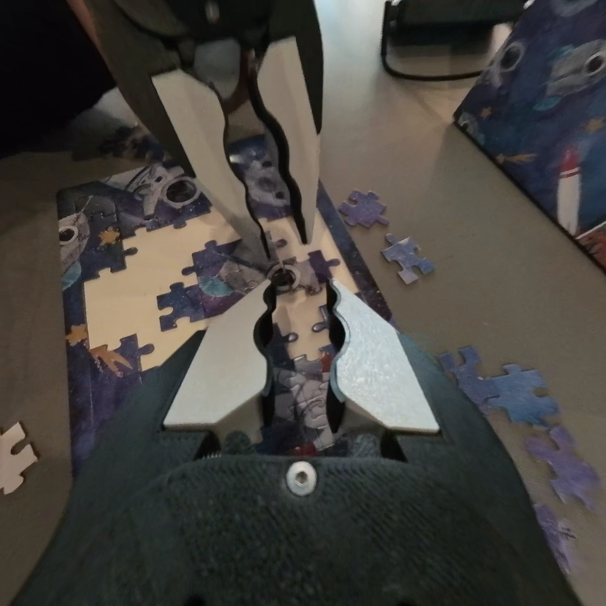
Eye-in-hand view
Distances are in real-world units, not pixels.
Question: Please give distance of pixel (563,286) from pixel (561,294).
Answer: Roughly 0.7 cm.

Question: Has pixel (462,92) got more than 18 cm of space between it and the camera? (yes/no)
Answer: Yes

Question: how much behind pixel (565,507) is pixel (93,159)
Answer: Pixel (93,159) is 9.4 cm farther back.

